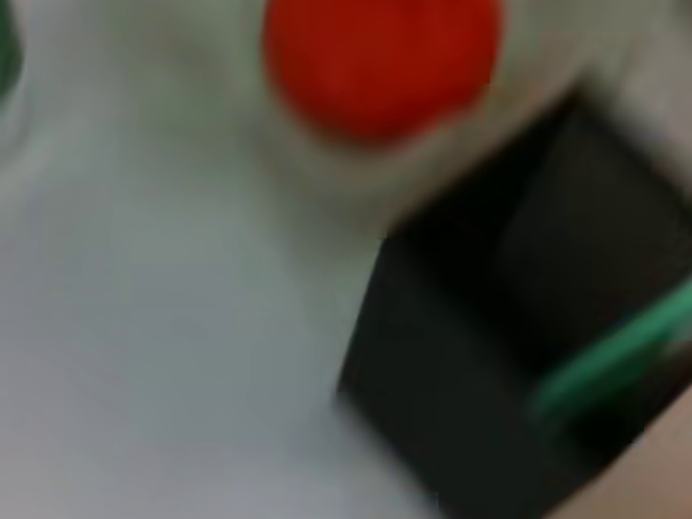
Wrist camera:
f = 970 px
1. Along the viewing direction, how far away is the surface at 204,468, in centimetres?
It's 30.3 centimetres away.
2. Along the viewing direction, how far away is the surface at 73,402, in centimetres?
It's 30.7 centimetres away.
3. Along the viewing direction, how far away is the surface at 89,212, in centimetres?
It's 33.3 centimetres away.
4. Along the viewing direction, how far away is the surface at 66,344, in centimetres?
It's 31.4 centimetres away.
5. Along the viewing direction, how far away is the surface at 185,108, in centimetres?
It's 35.4 centimetres away.
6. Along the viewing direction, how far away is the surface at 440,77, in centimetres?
It's 31.9 centimetres away.
